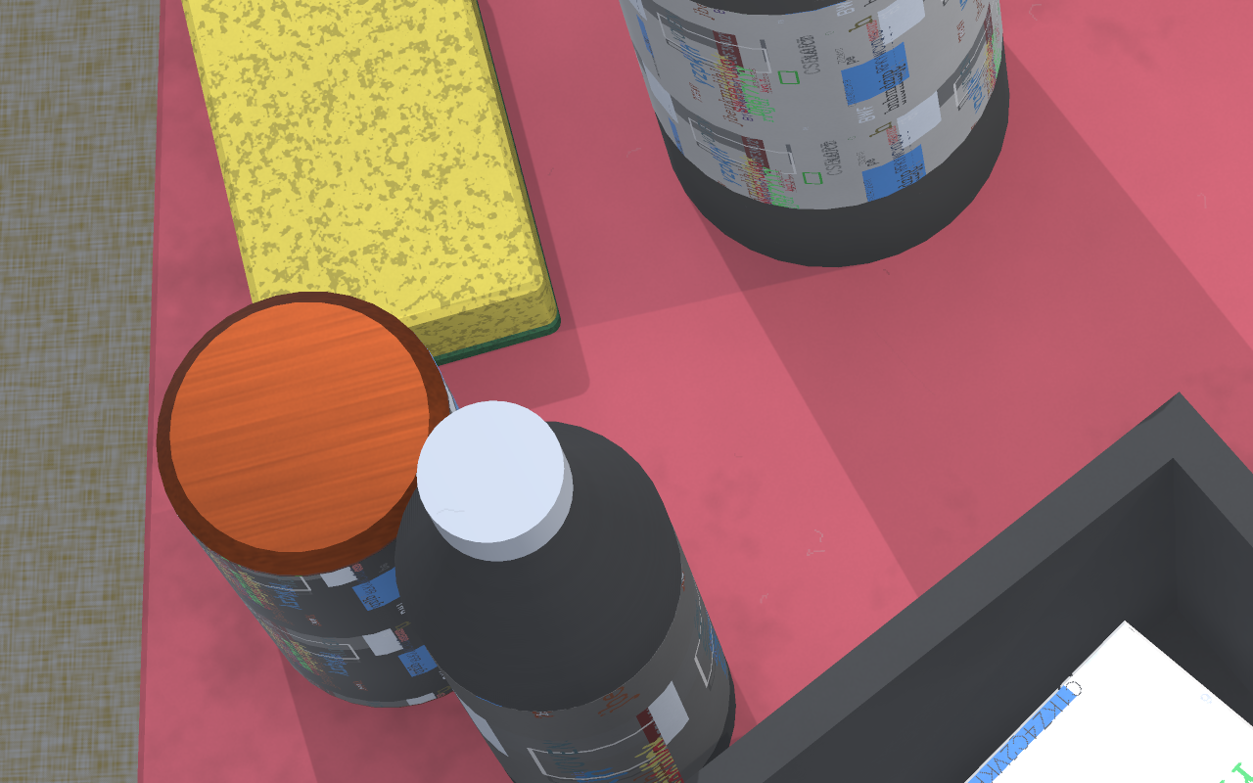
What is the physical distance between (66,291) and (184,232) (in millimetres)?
912

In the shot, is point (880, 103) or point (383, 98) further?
point (383, 98)

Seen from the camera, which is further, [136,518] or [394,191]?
[136,518]

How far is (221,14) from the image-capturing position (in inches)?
42.46

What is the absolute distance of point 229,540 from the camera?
939mm

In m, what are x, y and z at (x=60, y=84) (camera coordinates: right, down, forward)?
(-0.267, -0.145, 2.033)

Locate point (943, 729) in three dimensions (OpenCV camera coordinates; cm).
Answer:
(7.2, 7.6, 97.2)

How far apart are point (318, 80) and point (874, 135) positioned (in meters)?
0.153

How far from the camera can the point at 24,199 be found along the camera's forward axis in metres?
2.016

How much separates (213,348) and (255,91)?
13.4 centimetres

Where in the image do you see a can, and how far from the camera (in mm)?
(310, 481), 940 mm

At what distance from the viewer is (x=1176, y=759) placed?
0.861m

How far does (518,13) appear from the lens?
1105 mm

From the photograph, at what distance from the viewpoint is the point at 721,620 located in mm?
1046

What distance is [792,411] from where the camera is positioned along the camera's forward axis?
1061mm

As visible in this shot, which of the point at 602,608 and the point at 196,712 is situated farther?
the point at 196,712

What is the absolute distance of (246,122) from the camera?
3.503 feet

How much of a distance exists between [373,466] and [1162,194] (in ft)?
0.774
